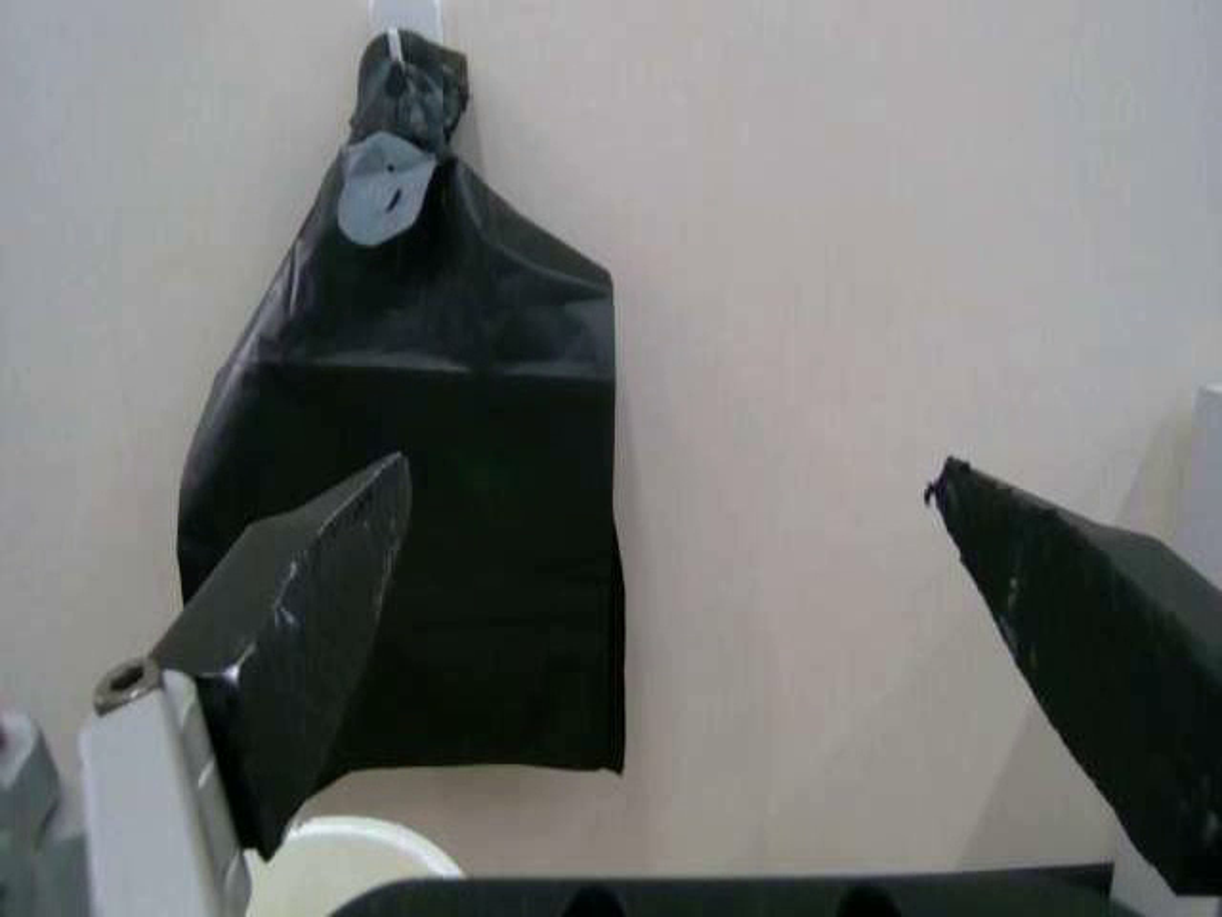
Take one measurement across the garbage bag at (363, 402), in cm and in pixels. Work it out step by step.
Actual span ≈ 28.4 cm
Edges: (206, 405), (613, 399)
Span in the image = sqrt((613 - 206)^2 + (405 - 399)^2) = 407 px
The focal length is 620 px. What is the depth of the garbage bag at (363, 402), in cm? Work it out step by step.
Depth = focal length * actual span / span in the image = 620 * 28.4 / 407 = 43.3 cm
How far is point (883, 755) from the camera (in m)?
0.570
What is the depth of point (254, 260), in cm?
47.7
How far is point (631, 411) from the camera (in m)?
0.504
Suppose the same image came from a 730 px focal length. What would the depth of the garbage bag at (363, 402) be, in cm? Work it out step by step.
Depth = focal length * actual span / span in the image = 730 * 28.4 / 407 = 50.9 cm
